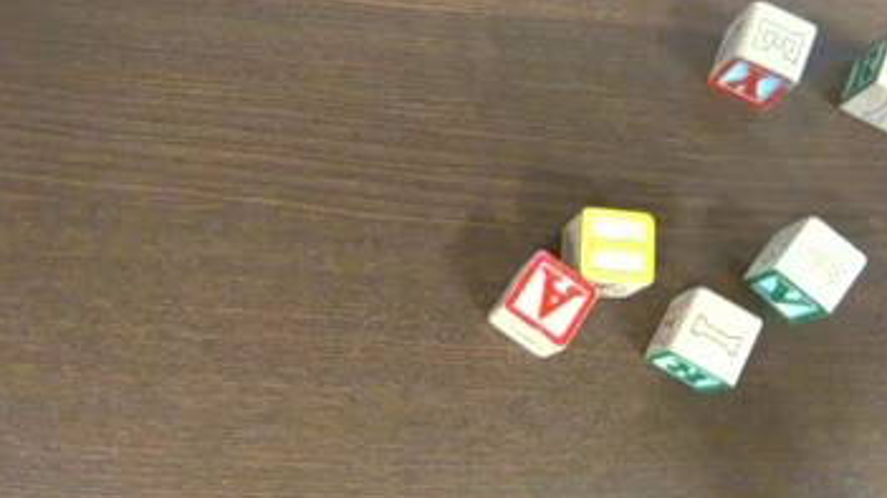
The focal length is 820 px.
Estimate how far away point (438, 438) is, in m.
0.34
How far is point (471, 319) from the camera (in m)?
0.36
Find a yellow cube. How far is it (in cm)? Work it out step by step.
Position in the image: (610, 249)
Endpoints: (562, 254), (655, 254)
Apparent size = 655 - 562 = 93 px
Actual size ≈ 3.8 cm
Depth = focal length × actual size / apparent size = 820 × 3.8 / 93 = 33.5 cm
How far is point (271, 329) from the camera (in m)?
0.35
